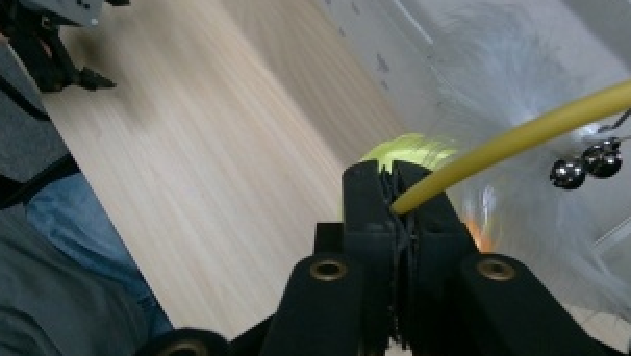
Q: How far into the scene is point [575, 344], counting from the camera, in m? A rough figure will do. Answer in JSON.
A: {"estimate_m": 0.05}
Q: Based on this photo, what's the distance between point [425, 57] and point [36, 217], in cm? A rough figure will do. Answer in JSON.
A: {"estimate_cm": 48}
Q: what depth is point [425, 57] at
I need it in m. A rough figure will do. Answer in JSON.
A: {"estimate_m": 0.29}
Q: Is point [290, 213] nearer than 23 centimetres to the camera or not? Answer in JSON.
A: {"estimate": false}
